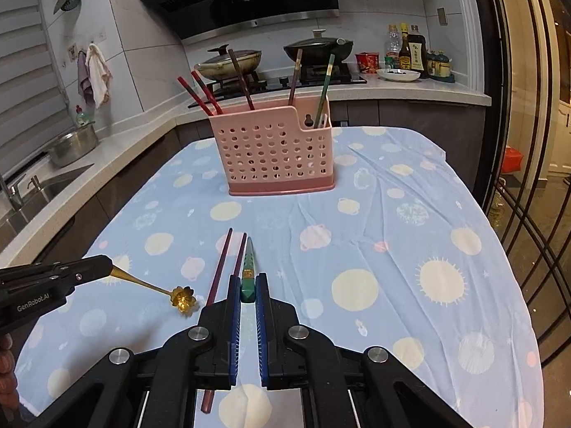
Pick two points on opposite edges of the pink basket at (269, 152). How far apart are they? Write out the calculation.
Actual size ≈ 17.8 cm
Edges: (219, 152), (332, 141)
Apparent size = √((332 − 219)² + (152 − 141)²) = 114 px
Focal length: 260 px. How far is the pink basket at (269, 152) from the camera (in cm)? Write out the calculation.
Depth = focal length × actual size / apparent size = 260 × 17.8 / 114 = 40.6 cm
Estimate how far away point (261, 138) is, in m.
0.37
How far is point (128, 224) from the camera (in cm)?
45.2
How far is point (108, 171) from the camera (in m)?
0.64
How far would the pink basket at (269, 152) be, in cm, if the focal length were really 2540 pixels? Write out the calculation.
Depth = focal length × actual size / apparent size = 2540 × 17.8 / 114 = 396.6 cm
